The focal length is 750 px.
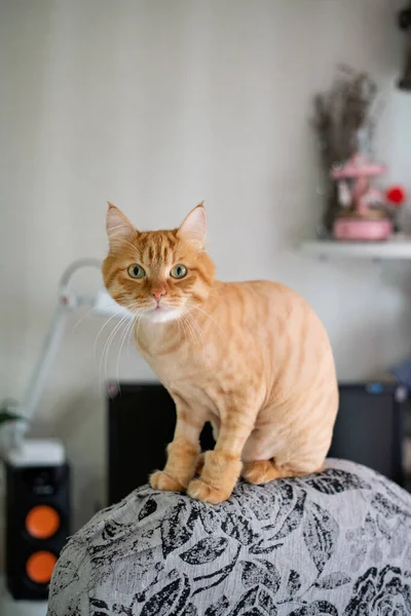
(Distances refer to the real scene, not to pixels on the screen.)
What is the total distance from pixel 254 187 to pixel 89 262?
0.65 metres

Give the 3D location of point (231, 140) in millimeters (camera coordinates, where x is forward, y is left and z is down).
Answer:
(2672, -94, -602)

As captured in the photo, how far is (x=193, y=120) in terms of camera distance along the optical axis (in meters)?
2.64

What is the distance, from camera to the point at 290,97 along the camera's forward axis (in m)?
2.71

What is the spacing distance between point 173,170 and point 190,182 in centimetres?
7

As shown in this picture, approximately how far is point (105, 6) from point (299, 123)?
31.2 inches

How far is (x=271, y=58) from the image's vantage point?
269cm

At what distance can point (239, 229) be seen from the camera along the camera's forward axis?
2699 millimetres

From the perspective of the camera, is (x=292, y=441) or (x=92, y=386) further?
(x=92, y=386)

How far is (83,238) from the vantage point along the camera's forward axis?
2.62 metres

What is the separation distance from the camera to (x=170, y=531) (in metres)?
0.96

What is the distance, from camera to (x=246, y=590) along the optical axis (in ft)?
3.16

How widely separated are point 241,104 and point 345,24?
0.50 m

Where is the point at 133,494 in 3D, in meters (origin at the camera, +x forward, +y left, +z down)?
(1.05, 0.10, 0.26)

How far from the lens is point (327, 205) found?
2.71 meters

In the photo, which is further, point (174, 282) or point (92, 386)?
point (92, 386)

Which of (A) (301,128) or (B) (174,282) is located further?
(A) (301,128)

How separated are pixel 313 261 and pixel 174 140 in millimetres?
677

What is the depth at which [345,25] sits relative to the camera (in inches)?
108

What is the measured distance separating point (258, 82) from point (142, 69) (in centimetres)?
42

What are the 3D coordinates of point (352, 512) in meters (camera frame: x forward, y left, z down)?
(1.06, -0.21, 0.29)
